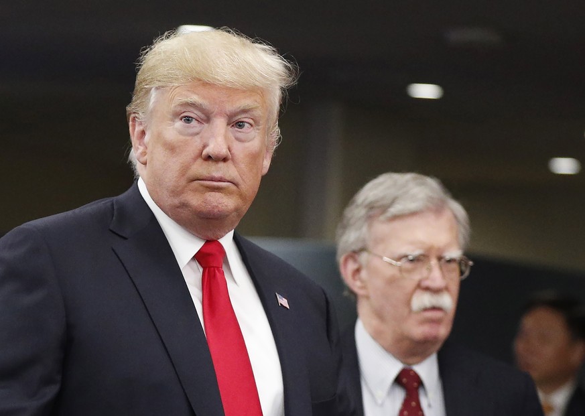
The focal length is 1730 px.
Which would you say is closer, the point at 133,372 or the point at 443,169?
the point at 133,372

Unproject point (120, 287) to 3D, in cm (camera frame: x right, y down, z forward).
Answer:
(-32, 15, 322)

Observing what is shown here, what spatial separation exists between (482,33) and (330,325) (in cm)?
474

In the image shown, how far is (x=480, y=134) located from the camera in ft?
33.8

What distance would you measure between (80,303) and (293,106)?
6590mm

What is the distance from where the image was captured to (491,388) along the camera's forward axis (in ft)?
18.8

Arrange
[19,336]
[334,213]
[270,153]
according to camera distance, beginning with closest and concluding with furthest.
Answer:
[19,336] → [270,153] → [334,213]

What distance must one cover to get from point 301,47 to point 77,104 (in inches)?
47.5

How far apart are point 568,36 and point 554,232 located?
2.68 meters

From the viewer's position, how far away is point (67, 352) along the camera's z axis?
10.00ft

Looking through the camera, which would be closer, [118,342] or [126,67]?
[118,342]

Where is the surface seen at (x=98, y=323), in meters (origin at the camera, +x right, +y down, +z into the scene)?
(-0.35, 0.21, 3.08)

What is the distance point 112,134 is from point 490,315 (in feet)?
8.94

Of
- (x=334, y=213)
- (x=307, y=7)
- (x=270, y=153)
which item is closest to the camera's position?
(x=270, y=153)

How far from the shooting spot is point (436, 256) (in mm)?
5680

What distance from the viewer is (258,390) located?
134 inches

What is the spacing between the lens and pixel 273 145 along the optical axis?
12.9ft

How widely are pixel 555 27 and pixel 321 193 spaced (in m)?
2.03

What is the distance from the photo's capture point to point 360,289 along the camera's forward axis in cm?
591

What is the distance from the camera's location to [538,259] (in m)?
10.8

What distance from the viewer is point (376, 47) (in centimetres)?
892

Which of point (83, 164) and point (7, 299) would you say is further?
point (83, 164)

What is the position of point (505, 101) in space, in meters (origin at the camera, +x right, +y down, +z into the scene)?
(1.22, -0.61, 9.90)
